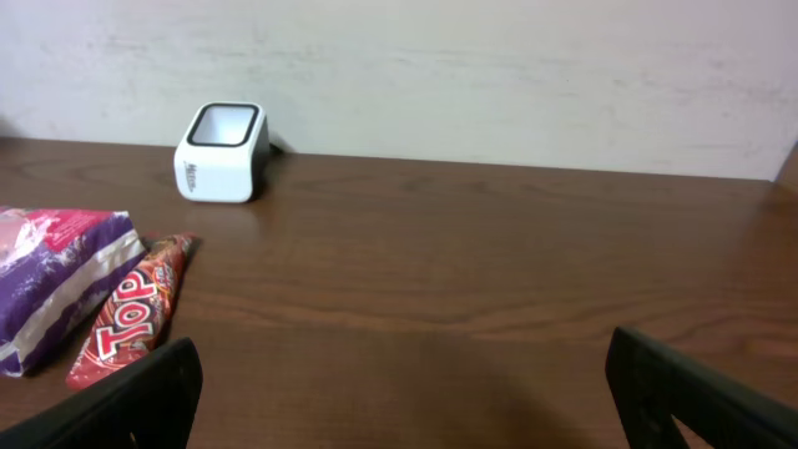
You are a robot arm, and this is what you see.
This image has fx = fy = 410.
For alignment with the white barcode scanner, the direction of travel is left.
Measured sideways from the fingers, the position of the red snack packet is 19.2 cm to the left.
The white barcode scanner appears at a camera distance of 45.7 cm.
